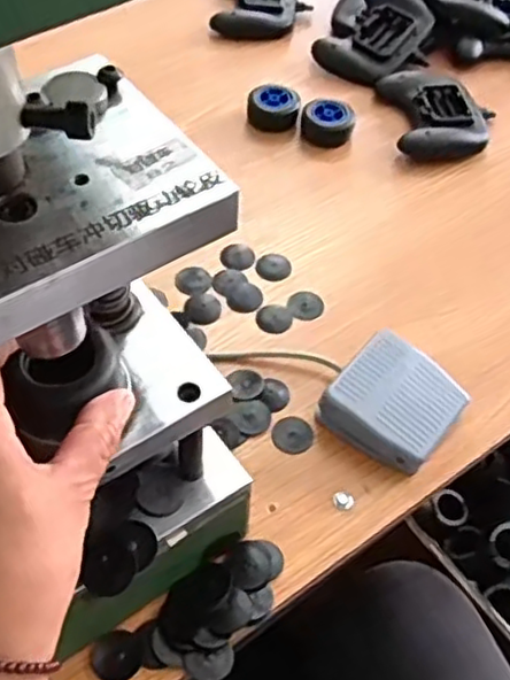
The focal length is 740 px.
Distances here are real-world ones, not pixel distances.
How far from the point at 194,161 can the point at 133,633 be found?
0.29m

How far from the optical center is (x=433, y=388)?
54.4 centimetres

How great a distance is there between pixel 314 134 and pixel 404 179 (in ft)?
0.34

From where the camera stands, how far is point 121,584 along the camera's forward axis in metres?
0.39

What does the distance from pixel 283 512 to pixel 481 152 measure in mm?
469

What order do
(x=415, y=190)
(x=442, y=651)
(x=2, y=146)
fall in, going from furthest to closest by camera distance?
1. (x=415, y=190)
2. (x=442, y=651)
3. (x=2, y=146)

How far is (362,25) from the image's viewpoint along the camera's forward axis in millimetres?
867

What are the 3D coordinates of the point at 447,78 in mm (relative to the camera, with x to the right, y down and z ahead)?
(208, -283, 835)

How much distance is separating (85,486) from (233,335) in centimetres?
32.0

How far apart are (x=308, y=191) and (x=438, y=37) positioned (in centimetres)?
30.0

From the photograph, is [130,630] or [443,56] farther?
[443,56]

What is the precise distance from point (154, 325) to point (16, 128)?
0.17m

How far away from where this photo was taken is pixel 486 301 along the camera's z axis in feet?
2.17

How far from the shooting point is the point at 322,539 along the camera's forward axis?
495 millimetres

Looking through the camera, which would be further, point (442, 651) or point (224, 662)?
point (442, 651)

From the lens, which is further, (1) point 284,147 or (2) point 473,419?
(1) point 284,147

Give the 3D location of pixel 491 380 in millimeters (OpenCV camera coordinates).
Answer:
(189, 33, 601)

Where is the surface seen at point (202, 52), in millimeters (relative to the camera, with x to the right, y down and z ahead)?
(-60, -326, 867)

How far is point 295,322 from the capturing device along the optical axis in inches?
24.27

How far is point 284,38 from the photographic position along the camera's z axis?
90.4cm

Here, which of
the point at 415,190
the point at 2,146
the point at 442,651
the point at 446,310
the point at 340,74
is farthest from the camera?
the point at 340,74

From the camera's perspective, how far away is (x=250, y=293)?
2.073ft

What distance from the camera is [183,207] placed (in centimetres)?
26.4
